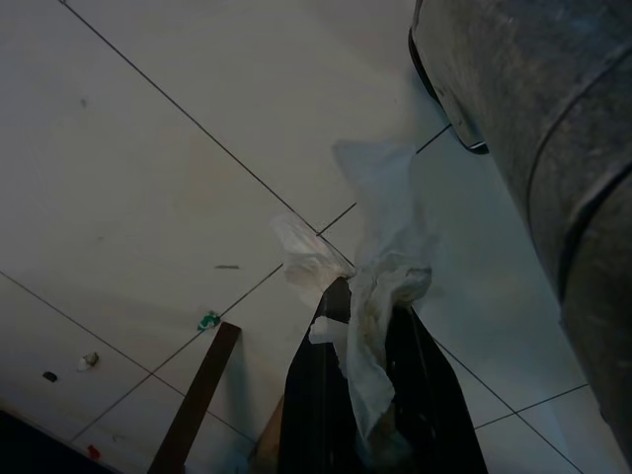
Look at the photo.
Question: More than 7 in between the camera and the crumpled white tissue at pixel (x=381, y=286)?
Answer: No

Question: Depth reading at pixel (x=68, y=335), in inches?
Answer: 33.4 in

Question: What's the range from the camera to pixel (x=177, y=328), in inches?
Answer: 32.2 in

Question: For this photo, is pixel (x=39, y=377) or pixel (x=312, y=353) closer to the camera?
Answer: Pixel (x=312, y=353)

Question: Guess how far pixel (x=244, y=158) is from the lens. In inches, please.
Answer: 24.5 in

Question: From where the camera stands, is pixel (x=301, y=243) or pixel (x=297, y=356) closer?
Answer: Pixel (x=297, y=356)

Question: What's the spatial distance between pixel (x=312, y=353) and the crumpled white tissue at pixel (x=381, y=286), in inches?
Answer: 0.8 in

